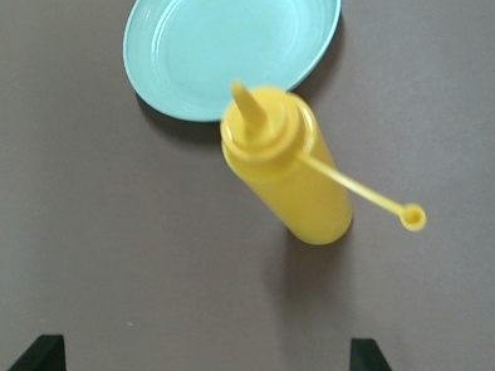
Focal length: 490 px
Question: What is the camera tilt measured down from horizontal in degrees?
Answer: 63

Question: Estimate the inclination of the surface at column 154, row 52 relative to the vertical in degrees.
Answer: 65

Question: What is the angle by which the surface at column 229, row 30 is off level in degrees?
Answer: 1

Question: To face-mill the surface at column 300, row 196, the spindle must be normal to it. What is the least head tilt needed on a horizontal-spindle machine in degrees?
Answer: 0

